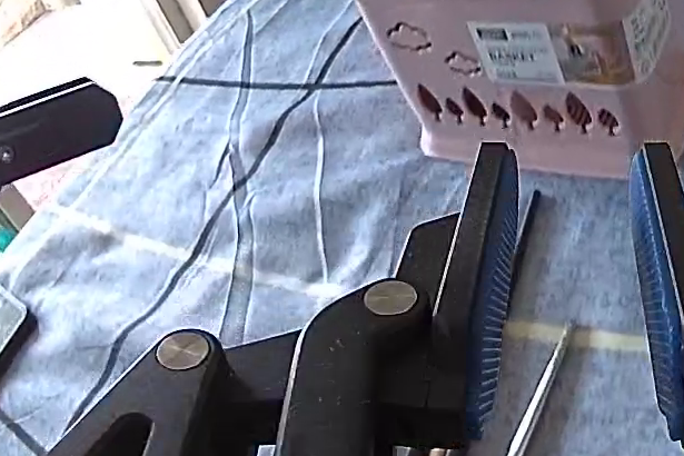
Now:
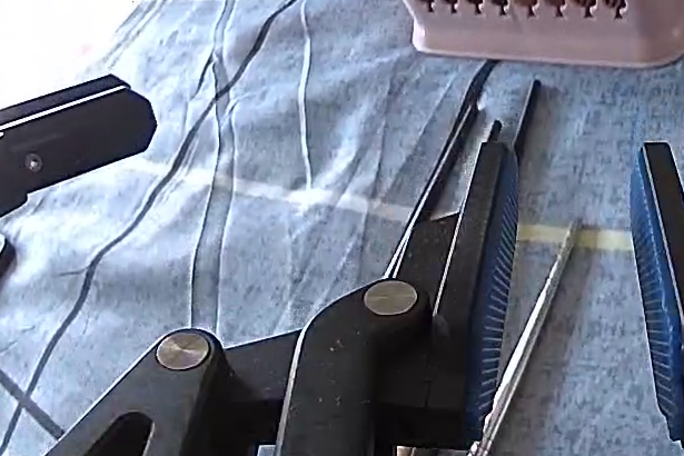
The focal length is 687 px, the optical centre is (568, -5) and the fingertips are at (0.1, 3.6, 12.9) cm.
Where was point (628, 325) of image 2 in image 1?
[616, 415]
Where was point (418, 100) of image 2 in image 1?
[426, 204]
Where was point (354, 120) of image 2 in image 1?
[366, 220]
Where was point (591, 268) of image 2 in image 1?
[583, 365]
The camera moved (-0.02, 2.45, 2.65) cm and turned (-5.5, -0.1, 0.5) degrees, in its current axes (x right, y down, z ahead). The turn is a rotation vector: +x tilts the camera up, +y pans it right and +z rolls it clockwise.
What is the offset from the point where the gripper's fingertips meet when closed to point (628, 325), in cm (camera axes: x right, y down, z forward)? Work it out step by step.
In image 1: (616, 415)
Lens distortion: too large to triangulate
Estimated depth ≈ 19.8 cm
Right of the camera ≈ 1.9 cm
Down from the camera ≈ 10.4 cm
From the fingertips = (right, down, depth) − fingertips = (1.9, 10.4, 19.8) − (0.1, 3.6, 12.9) = (1.8, 6.8, 6.9) cm
If I closed now, would that point be between the fingertips? no
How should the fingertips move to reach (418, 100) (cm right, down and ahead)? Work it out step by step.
In image 1: (426, 204)
Lens distortion: too large to triangulate
Estimated depth ≈ 31.0 cm
Right of the camera ≈ -6.9 cm
Down from the camera ≈ 4.9 cm
From the fingertips = (right, down, depth) − fingertips = (-6.9, 4.9, 31.0) − (0.1, 3.6, 12.9) = (-7.0, 1.3, 18.1) cm
If I closed now, would that point be between the fingertips? no
